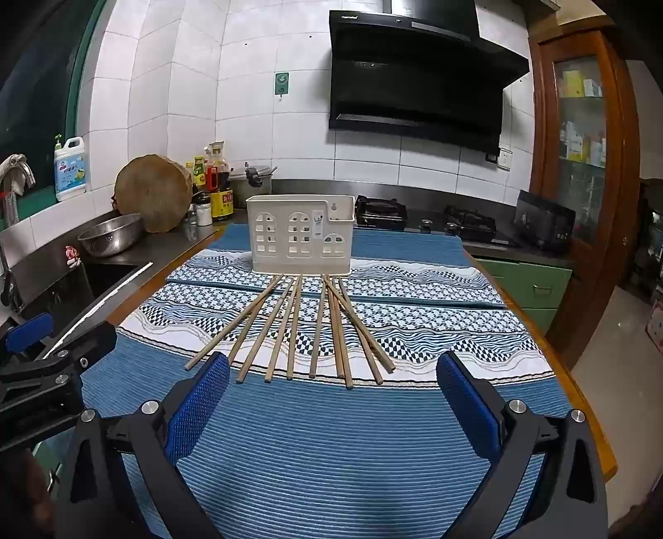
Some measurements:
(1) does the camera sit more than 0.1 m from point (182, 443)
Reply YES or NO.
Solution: NO.
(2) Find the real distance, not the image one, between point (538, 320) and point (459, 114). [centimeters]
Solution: 106.8
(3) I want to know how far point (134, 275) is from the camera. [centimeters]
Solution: 49.9
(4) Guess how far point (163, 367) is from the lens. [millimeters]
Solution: 259
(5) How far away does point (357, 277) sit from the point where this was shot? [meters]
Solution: 0.483
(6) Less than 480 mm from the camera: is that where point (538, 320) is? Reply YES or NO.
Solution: NO.
